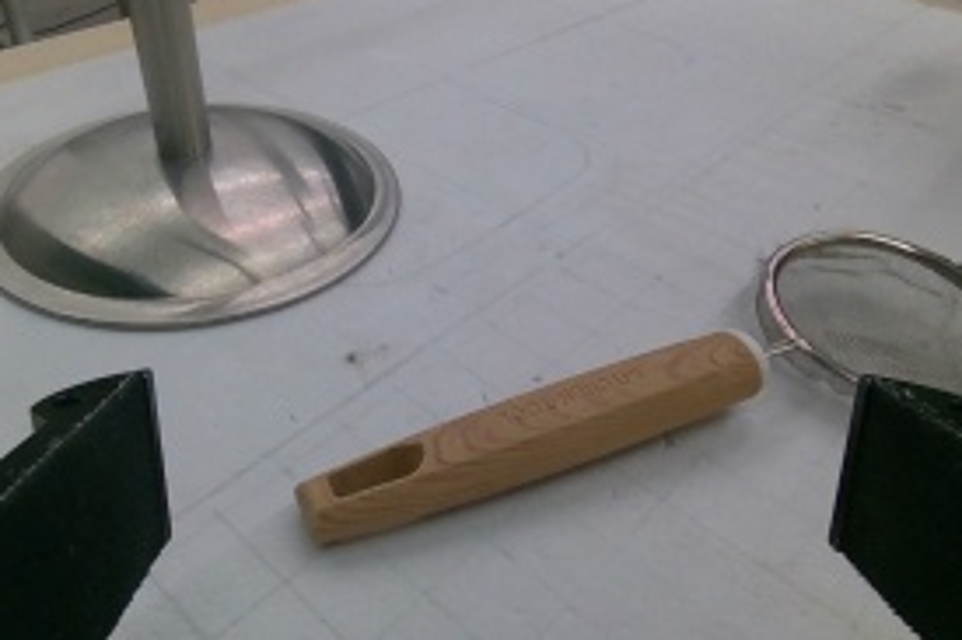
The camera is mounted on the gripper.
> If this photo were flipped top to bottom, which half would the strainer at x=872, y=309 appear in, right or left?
right
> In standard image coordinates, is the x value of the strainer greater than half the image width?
yes
